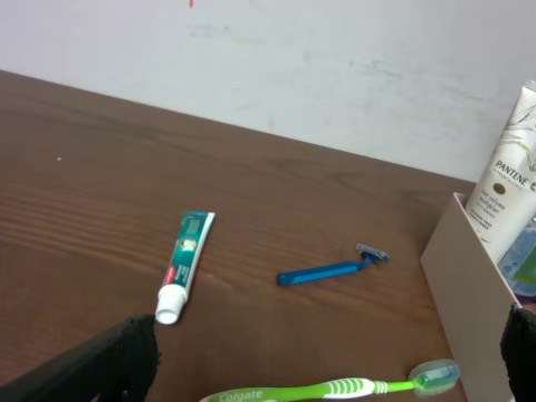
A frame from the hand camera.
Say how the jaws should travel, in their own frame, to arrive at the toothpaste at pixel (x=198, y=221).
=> Left: 0.121 meters, down: 0.099 meters, forward: 0.236 meters
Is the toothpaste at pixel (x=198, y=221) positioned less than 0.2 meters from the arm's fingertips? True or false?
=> False
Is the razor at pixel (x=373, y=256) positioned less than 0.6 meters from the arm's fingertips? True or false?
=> True
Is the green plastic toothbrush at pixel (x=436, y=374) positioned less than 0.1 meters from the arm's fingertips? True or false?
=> False
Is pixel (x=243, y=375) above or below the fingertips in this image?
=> Below
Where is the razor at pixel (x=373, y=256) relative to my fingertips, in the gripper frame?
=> Right: 0.054 meters, down: 0.151 meters, forward: 0.253 meters
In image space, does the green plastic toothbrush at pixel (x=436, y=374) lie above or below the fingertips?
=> Below
